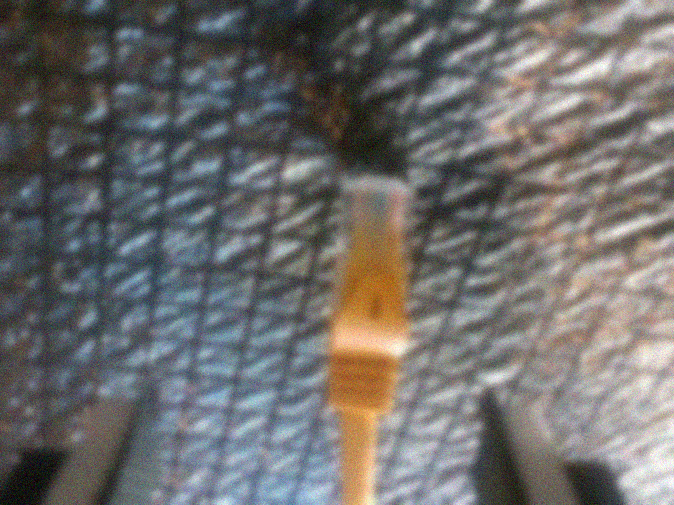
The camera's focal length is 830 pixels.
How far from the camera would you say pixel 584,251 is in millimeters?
144
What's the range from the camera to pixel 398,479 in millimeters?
182
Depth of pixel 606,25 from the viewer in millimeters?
117
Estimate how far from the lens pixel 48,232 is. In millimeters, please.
135
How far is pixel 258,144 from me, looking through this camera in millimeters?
127
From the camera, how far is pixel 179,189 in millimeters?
131
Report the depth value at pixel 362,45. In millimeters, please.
117
